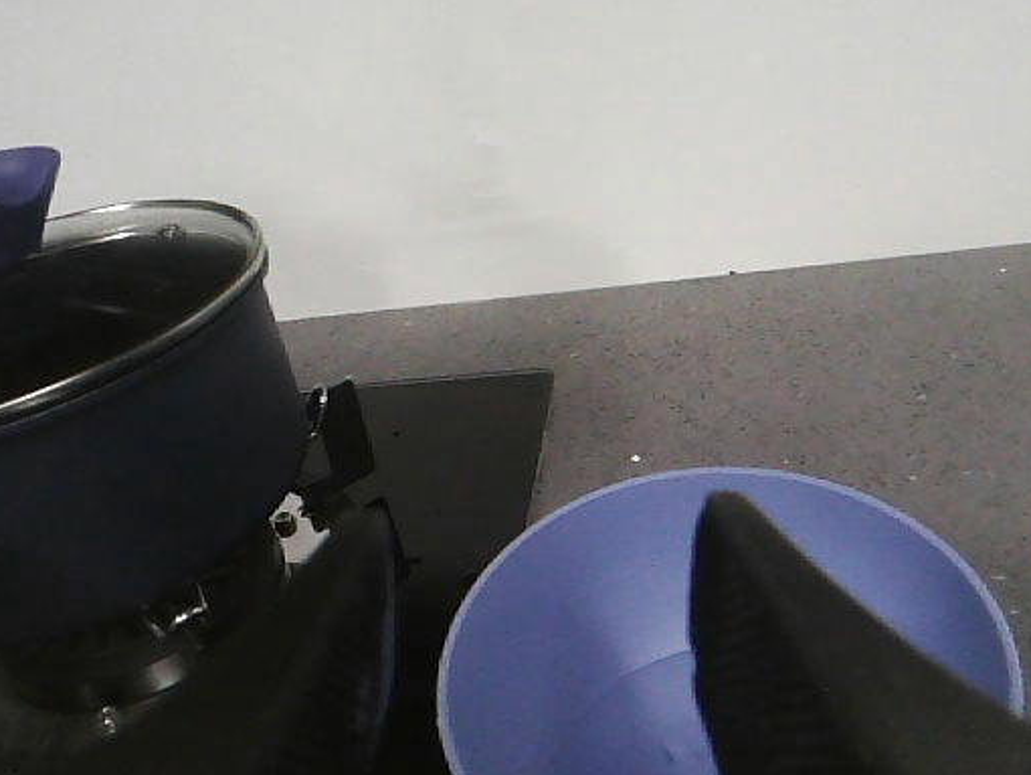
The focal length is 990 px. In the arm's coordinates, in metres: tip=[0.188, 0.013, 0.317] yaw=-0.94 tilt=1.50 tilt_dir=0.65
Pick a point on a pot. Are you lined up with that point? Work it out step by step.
Pot: pixel (73, 446)
Where the gripper would land if lowered straight down: below the picture
Offset right in the picture ≈ -0.153 m
Offset up in the picture ≈ 0.161 m
Picture right, in the arm's axes = (cos(yaw), sin(yaw)) = (cos(-0.94), sin(-0.94)) = (0.590, -0.808)
Picture up, in the arm's axes = (-sin(yaw), cos(yaw)) = (0.808, 0.590)
Move = offset right × picture right + offset up × picture up = -0.153 × (0.590, -0.808) + 0.161 × (0.808, 0.590) = (0.040, 0.219) m
Goal = tip + move = (0.188, 0.013) + (0.040, 0.219) = (0.228, 0.232) m
Length of the move = √(0.040² + 0.219²) = 0.223 m
Lined up (within 0.02 m)? 0.223 ≥ 0.02, so no
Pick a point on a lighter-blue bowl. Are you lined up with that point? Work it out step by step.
Lighter-blue bowl: pixel (579, 648)
Where the gripper would land if lowered straight down: below the picture
Offset right in the picture ≈ -0.020 m
Offset up in the picture ≈ 0.158 m
Picture right, in the arm's axes = (cos(yaw), sin(yaw)) = (cos(-0.94), sin(-0.94)) = (0.590, -0.808)
Picture up, in the arm's axes = (-sin(yaw), cos(yaw)) = (0.808, 0.590)
Move = offset right × picture right + offset up × picture up = -0.020 × (0.590, -0.808) + 0.158 × (0.808, 0.590) = (0.116, 0.109) m
Goal = tip + move = (0.188, 0.013) + (0.116, 0.109) = (0.304, 0.122) m
Length of the move = √(0.116² + 0.109²) = 0.159 m
Lined up (within 0.02 m)? 0.159 ≥ 0.02, so no
